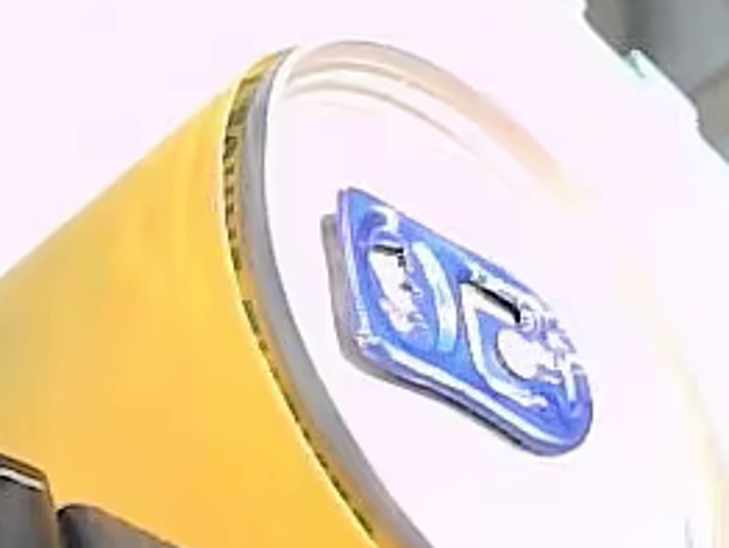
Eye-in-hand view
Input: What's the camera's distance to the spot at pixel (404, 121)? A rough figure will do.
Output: 5 inches
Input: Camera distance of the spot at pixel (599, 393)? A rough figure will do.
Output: 5 inches
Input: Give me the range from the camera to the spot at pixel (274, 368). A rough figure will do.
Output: 4 inches
